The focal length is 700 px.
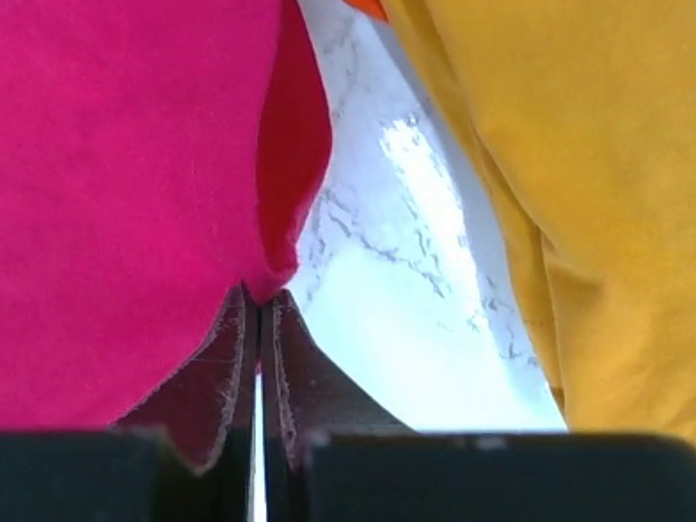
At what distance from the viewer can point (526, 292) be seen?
0.189 metres

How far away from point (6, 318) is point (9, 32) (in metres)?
0.090

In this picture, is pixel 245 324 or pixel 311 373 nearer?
pixel 311 373

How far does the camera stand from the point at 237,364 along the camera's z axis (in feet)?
0.326

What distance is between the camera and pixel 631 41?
0.143m

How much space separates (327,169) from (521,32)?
8.3 cm

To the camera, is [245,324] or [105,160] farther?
[105,160]

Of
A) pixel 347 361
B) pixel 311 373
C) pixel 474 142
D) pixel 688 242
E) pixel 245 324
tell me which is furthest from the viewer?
pixel 347 361

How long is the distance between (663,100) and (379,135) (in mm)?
86

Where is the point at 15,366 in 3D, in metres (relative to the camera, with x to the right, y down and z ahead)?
(-0.108, 0.035, 0.218)

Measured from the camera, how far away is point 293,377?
0.095 m

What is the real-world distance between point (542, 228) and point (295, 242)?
7.7cm

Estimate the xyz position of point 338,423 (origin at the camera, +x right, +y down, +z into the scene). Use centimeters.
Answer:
(-0.1, 1.8, 8.0)

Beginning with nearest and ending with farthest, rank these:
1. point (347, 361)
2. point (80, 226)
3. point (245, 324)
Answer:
point (245, 324), point (80, 226), point (347, 361)

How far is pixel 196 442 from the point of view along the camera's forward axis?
72mm

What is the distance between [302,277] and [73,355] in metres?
0.078

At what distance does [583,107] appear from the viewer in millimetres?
152

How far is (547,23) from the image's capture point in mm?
144

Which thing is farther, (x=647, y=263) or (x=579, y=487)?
(x=647, y=263)

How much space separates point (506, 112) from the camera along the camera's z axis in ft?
0.515

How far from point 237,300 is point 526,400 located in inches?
5.25

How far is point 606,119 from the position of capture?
0.152m

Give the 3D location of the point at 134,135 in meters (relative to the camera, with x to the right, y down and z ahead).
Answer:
(-0.065, -0.038, 0.202)
